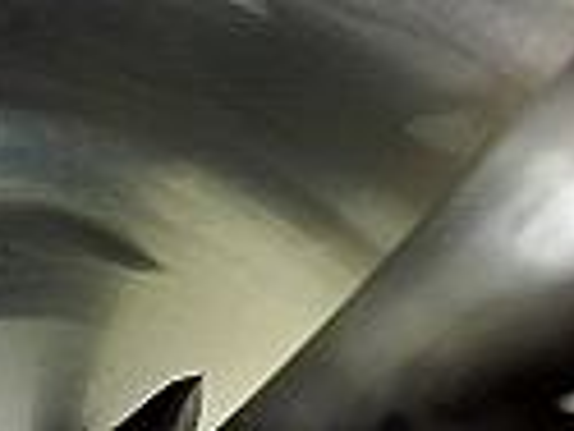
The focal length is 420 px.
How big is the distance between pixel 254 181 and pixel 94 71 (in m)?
0.072

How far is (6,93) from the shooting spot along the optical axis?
121 millimetres

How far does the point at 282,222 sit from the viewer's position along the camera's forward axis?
19.3 centimetres

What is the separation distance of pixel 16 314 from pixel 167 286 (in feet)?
0.256

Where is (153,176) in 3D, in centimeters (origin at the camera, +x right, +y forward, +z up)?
(-5.1, 15.9, 1.5)

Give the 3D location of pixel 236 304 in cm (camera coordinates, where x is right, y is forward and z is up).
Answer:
(-3.0, 25.0, -5.4)

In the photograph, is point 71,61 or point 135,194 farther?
point 135,194

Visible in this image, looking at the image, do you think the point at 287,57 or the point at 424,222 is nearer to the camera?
the point at 287,57

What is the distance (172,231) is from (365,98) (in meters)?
0.100

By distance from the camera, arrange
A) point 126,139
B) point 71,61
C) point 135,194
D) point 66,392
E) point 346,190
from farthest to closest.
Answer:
point 66,392
point 346,190
point 135,194
point 126,139
point 71,61

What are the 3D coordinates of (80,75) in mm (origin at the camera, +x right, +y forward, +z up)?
(-61, 122, 42)

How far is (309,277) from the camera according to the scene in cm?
23.5

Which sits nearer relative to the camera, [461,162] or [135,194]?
[135,194]

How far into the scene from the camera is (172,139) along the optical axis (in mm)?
148

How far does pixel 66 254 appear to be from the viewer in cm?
18.6

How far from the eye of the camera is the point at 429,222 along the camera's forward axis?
207 mm

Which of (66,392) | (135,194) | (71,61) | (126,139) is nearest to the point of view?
(71,61)

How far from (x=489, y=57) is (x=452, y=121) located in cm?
2.8

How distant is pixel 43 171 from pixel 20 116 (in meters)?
0.025

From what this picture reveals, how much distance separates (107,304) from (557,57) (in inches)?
9.35

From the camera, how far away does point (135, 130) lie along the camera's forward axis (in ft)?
0.466

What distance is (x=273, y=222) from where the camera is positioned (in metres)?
0.192

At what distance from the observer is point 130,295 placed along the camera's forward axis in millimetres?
227
